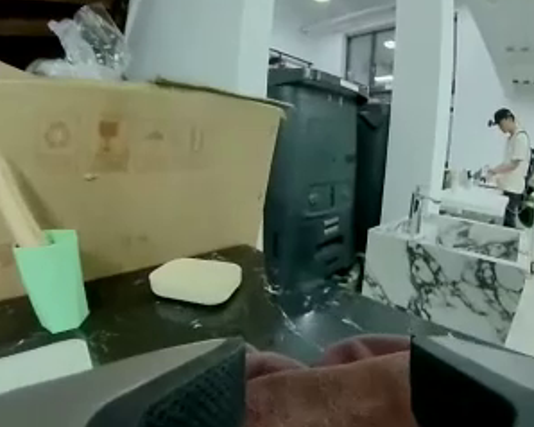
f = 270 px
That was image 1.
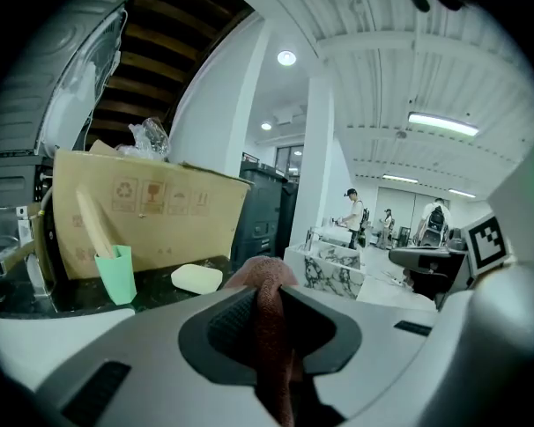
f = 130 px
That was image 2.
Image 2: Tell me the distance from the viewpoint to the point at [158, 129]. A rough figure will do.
Approx. 320 mm.

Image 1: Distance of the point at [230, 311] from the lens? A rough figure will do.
Approx. 307 mm.

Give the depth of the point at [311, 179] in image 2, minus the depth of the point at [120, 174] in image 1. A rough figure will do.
879 mm.

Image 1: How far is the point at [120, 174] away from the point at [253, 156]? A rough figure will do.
Approx. 214 mm.

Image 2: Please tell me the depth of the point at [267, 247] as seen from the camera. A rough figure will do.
Approx. 1142 mm.

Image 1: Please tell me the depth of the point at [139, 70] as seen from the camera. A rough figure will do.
Approx. 1399 mm.

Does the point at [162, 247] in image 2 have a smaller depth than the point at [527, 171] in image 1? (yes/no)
Yes.

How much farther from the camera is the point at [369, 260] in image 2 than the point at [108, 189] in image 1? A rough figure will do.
2608 mm.

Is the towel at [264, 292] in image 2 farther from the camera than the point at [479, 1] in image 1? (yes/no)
No.

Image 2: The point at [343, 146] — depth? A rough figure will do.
Approx. 2756 mm.

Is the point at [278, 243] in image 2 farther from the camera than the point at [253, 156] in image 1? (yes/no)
Yes.

